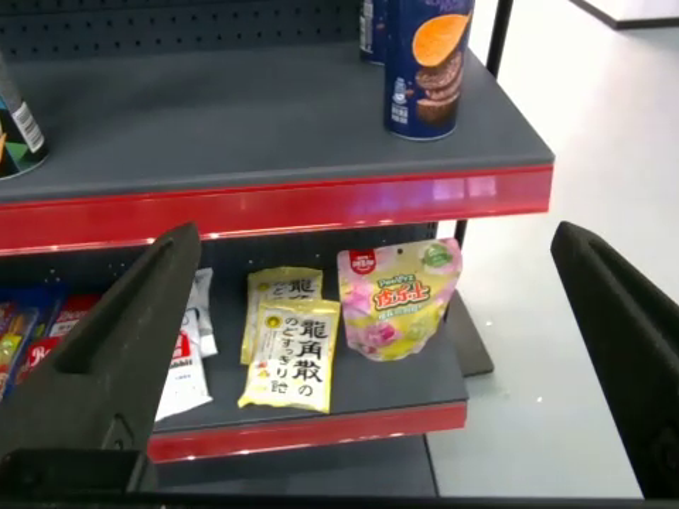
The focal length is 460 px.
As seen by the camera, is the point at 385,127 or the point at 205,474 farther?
the point at 205,474

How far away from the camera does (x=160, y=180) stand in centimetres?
36.3

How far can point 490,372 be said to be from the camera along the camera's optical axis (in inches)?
52.86

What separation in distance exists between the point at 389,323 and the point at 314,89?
0.38 meters

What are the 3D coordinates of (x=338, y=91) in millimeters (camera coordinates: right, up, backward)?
(-1, 173, -489)

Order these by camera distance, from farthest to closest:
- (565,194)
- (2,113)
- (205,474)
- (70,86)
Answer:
(565,194) > (205,474) > (70,86) > (2,113)

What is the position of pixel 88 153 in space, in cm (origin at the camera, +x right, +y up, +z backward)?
(-21.9, 8.8, -40.0)

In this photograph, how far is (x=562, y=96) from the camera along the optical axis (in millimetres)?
2490

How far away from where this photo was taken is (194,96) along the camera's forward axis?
48.7 centimetres

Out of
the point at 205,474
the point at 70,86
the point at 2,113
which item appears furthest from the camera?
the point at 205,474

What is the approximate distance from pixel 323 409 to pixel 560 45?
10.032ft

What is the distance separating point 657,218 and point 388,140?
1.94m

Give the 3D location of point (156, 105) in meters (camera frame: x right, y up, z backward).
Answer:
(-0.189, 0.154, -0.474)

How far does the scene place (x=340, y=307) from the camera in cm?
82.0

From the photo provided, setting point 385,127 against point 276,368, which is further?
point 276,368

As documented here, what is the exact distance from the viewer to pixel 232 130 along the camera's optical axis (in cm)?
42.8

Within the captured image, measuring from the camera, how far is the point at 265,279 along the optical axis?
0.86 metres

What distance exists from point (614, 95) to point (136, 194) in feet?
9.35

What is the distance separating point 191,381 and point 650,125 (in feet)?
8.49

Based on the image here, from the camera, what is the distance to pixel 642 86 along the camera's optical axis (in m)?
2.59

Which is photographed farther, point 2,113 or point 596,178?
point 596,178

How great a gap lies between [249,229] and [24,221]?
172mm

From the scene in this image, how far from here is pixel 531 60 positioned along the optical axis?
2774mm
